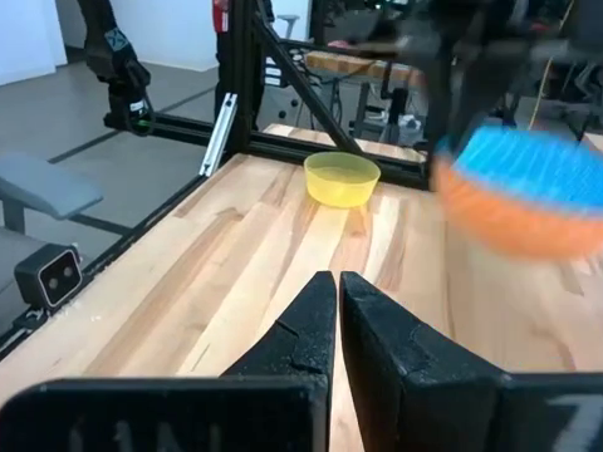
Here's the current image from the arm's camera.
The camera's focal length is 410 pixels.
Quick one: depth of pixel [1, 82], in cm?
368.5
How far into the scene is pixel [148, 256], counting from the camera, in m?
0.480
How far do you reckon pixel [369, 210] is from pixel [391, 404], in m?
0.572
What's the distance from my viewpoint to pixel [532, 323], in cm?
44.4
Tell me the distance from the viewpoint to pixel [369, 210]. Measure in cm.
62.9
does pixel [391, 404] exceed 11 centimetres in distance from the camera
no
